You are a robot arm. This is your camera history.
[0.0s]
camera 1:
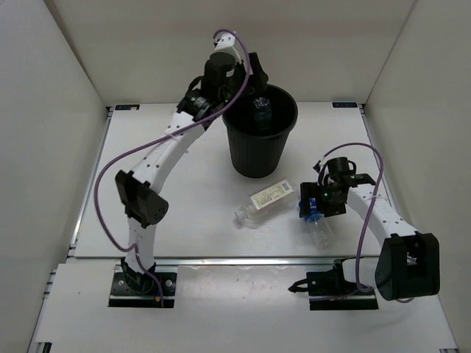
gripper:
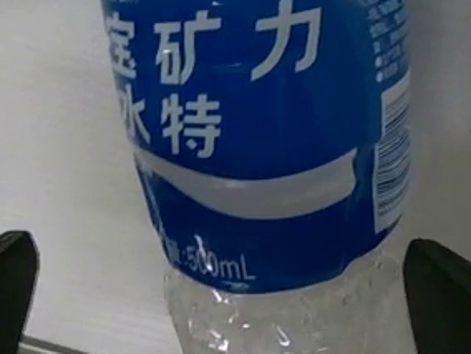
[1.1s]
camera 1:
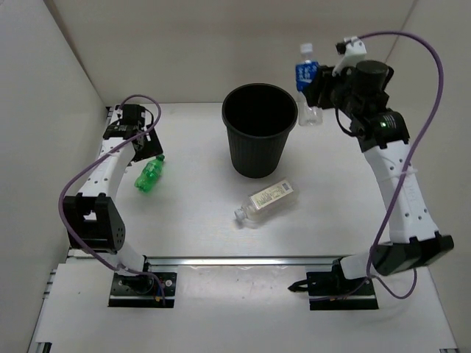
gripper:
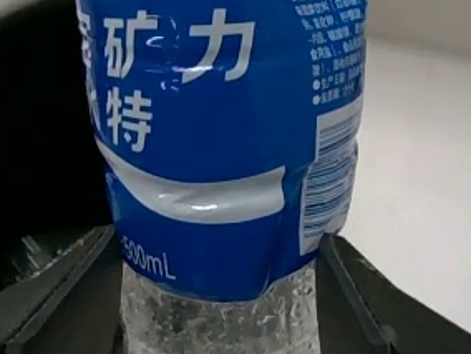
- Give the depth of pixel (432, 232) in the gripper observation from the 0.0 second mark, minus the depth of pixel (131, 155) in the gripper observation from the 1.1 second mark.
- 6.8 cm.
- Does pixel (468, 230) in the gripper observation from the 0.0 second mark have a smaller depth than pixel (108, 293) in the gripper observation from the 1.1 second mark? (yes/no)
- No.
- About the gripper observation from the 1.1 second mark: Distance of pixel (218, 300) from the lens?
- 13.8 cm.
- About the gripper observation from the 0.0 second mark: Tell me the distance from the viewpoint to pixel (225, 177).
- 12.3 cm.
